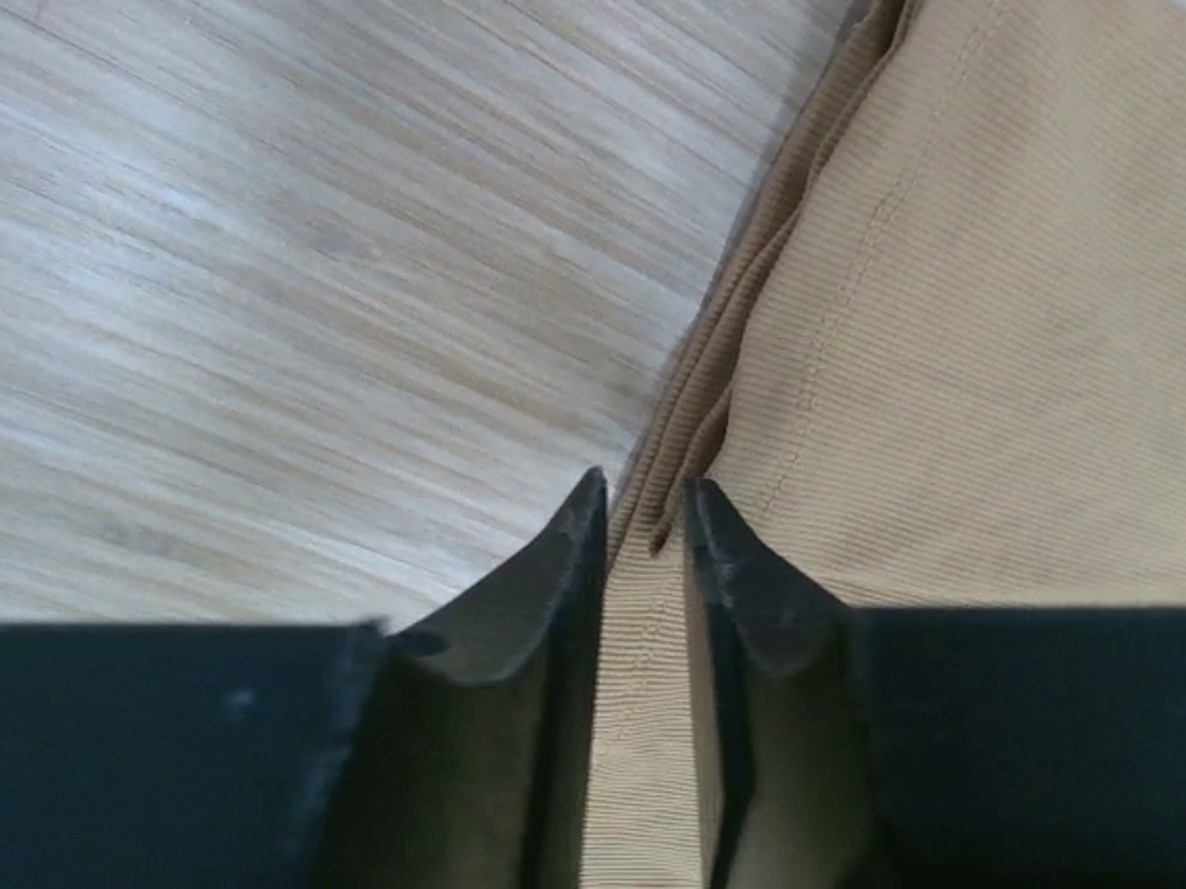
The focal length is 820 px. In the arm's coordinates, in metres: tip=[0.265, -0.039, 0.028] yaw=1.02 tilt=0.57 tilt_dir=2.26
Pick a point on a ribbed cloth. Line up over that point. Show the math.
Ribbed cloth: pixel (1006, 359)
Spot straight below the gripper: (632, 455)
Gap right in the picture ≈ 0.081 m
Gap up in the picture ≈ 0.016 m
Picture right, in the arm's axes = (cos(yaw), sin(yaw)) = (cos(1.02), sin(1.02)) = (0.523, 0.852)
Picture up, in the arm's axes = (-sin(yaw), cos(yaw)) = (-0.852, 0.523)
Move = gap right · picture right + gap up · picture up = 0.081 · (0.523, 0.852) + 0.016 · (-0.852, 0.523) = (0.029, 0.077) m
Goal = tip + move = (0.265, -0.039) + (0.029, 0.077) = (0.294, 0.038) m
Length of the move = √(0.029² + 0.077²) = 0.082 m
Lined up to begin with (within 0.02 m)? 0.082 ≥ 0.02, so no
